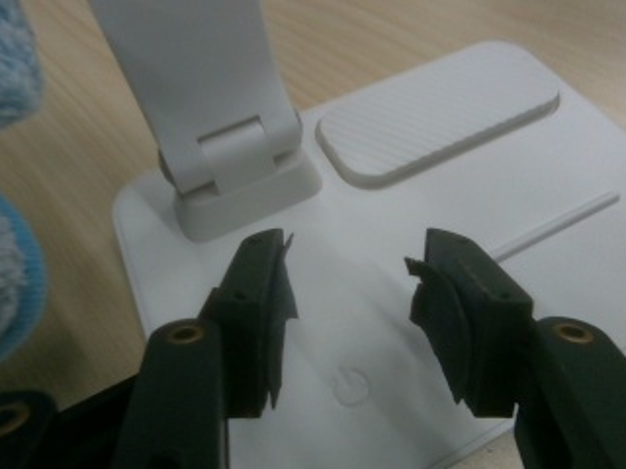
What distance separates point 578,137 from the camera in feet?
0.485

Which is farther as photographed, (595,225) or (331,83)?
(331,83)

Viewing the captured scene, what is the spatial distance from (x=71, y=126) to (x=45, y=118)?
0.015 meters

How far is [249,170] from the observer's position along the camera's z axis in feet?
0.389

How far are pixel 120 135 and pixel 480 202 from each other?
0.496 ft

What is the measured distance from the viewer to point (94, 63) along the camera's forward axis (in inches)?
8.58

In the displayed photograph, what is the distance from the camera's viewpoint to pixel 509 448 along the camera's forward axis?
0.104 m

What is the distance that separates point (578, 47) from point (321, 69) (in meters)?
0.123

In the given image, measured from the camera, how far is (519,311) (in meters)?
0.067

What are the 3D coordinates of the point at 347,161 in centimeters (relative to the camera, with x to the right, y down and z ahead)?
(1.1, -2.4, 14.2)

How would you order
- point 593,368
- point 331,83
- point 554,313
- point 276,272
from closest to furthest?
1. point 593,368
2. point 276,272
3. point 554,313
4. point 331,83

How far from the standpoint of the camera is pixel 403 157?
0.142m

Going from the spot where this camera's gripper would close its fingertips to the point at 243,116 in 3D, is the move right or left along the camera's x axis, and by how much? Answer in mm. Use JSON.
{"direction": "left", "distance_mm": 28}

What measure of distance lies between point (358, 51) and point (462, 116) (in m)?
0.082

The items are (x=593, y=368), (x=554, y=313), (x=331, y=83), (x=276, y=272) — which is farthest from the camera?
(x=331, y=83)

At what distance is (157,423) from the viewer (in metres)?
0.050

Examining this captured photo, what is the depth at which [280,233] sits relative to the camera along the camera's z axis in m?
0.097

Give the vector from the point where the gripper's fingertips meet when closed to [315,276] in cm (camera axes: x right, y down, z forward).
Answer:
(-0.9, 0.6, 1.3)

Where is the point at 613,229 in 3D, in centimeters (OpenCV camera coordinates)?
(9.2, -0.2, 12.8)

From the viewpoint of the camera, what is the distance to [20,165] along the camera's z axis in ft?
0.595

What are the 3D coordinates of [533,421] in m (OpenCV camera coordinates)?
(0.033, 0.028, 0.064)

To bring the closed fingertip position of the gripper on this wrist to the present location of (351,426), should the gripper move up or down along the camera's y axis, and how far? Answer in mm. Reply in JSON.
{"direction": "down", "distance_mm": 41}

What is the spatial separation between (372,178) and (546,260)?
5.8 centimetres

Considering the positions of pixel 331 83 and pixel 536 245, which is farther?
pixel 331 83

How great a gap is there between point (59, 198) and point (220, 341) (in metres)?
0.139

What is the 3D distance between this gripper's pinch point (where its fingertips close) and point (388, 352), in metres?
0.027

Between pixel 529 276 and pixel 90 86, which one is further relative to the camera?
pixel 90 86
